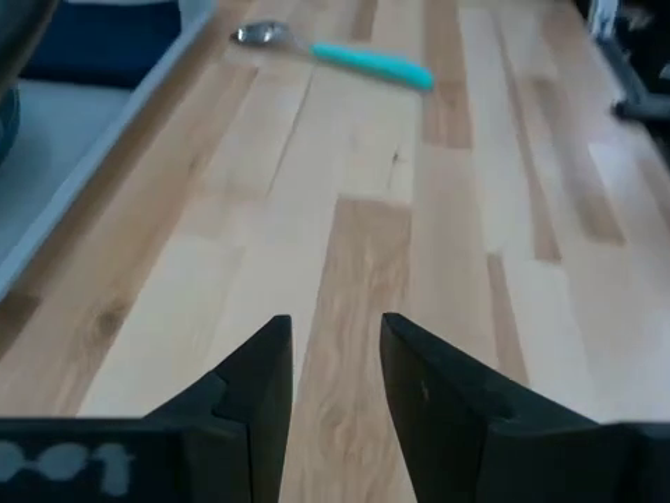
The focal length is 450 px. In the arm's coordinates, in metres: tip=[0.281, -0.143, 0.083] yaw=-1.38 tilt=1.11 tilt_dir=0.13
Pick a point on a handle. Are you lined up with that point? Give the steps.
Handle: pixel (383, 64)
Spot straight below the gripper: (298, 468)
Gap right in the picture ≈ 0.066 m
Gap up in the picture ≈ 0.317 m
Picture right, in the arm's axes = (cos(yaw), sin(yaw)) = (cos(-1.38), sin(-1.38)) = (0.190, -0.982)
Picture up, in the arm's axes = (-sin(yaw), cos(yaw)) = (0.982, 0.190)
Move = gap right × picture right + gap up × picture up = 0.066 × (0.190, -0.982) + 0.317 × (0.982, 0.190) = (0.324, -0.005) m
New position = tip + move = (0.281, -0.143) + (0.324, -0.005) = (0.605, -0.148) m
Distance to move = √(0.324² + (-0.005)²) = 0.324 m
Lined up (within 0.02 m)? 0.324 ≥ 0.02, so no
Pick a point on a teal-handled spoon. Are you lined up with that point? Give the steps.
Teal-handled spoon: pixel (258, 34)
Spot straight below the gripper: (298, 468)
Gap right in the picture ≈ -0.042 m
Gap up in the picture ≈ 0.376 m
Picture right, in the arm's axes = (cos(yaw), sin(yaw)) = (cos(-1.38), sin(-1.38)) = (0.190, -0.982)
Picture up, in the arm's axes = (-sin(yaw), cos(yaw)) = (0.982, 0.190)
Move = gap right × picture right + gap up × picture up = -0.042 × (0.190, -0.982) + 0.376 × (0.982, 0.190) = (0.361, 0.113) m
New position = tip + move = (0.281, -0.143) + (0.361, 0.113) = (0.642, -0.030) m
Distance to move = √(0.361² + 0.113²) = 0.378 m
Lined up (within 0.02 m)? 0.378 ≥ 0.02, so no
